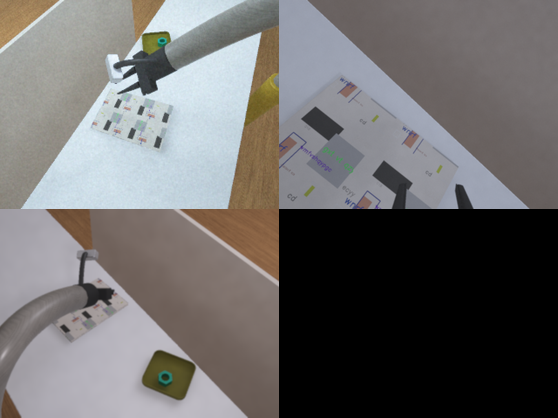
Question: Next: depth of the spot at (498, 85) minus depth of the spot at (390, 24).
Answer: Roughly -13.1 cm

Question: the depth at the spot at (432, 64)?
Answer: Roughly 72.3 cm

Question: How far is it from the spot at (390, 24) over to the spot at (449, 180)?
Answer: Roughly 64.7 cm

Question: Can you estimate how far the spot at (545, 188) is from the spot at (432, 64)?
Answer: Roughly 62.4 cm

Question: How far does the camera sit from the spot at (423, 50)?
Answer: Roughly 70.8 cm

